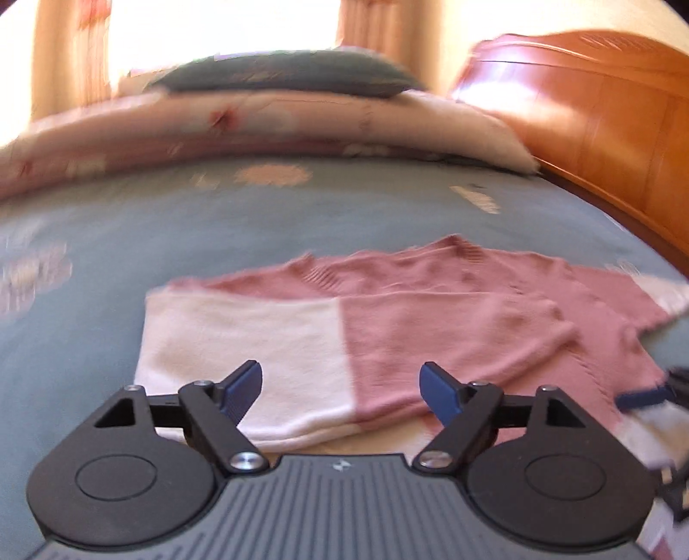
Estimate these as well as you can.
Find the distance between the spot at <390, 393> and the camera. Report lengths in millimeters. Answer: 195 millimeters
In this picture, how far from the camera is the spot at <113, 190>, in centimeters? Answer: 50.2 centimeters
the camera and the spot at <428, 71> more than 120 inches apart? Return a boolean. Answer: false
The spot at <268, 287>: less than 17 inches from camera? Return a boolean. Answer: true
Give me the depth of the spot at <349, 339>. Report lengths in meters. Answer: 0.235 meters
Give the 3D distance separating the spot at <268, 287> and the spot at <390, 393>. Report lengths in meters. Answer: 0.144 meters
